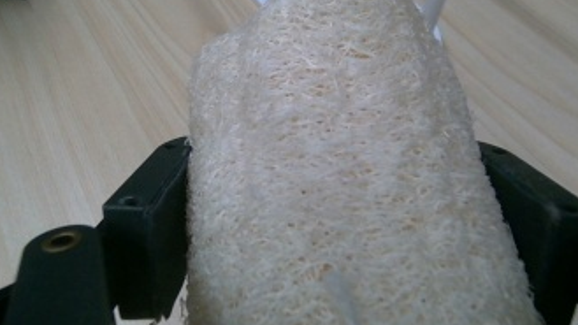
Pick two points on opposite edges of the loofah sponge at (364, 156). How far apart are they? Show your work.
Real span ≈ 5.9 cm
Endpoints: (190, 156), (478, 156)
Span in pixels = 478 − 190 = 288 px
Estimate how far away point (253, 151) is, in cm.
7.0
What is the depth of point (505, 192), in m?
0.078
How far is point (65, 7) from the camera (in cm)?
25.7
